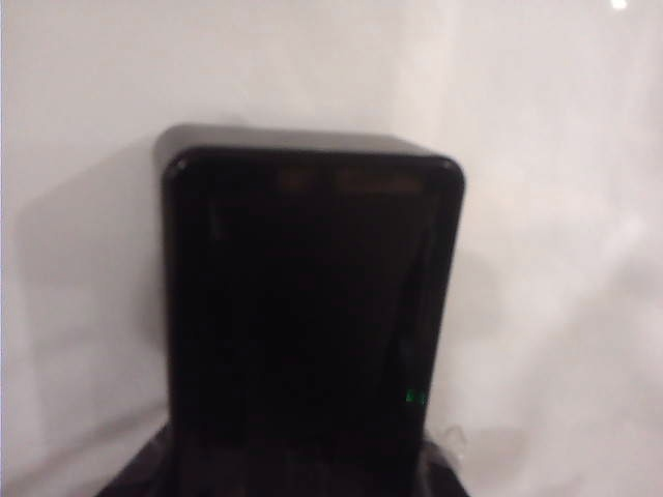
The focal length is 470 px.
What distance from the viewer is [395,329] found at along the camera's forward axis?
3.27 inches

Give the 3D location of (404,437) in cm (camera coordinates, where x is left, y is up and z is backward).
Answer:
(-1.2, -3.5, -8.9)

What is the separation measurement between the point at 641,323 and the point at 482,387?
58 mm

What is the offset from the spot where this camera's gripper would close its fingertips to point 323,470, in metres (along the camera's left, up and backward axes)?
(-0.006, -0.003, 0.007)

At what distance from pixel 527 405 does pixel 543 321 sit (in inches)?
1.15

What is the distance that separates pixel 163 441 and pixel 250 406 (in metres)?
0.02

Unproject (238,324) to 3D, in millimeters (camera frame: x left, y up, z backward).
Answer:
(17, -12, -76)

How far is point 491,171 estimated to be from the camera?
0.377ft

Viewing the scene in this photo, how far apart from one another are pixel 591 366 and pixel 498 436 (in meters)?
0.04

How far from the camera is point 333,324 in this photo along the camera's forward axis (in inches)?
3.16

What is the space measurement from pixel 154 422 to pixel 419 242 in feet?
0.25

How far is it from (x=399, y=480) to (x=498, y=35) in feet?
0.31

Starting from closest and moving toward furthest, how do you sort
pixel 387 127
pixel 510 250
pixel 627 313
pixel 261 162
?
pixel 261 162
pixel 387 127
pixel 510 250
pixel 627 313

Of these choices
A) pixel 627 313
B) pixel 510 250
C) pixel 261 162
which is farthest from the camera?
pixel 627 313

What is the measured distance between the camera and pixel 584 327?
0.14 m

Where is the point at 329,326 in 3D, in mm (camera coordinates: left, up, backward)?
(2, -13, -80)

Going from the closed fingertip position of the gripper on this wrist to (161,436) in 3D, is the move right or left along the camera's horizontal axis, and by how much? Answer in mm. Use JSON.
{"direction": "left", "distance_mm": 24}

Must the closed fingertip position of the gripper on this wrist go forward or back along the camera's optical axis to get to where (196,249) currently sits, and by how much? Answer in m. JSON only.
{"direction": "back", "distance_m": 0.024}

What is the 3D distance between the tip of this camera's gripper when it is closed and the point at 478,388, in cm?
6.6

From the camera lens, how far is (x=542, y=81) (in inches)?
4.37

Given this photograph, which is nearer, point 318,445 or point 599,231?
point 318,445

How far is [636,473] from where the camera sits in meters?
0.18

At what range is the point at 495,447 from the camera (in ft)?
0.49

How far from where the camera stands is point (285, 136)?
0.09 metres

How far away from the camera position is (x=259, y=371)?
0.08 m

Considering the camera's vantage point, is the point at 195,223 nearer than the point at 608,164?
Yes
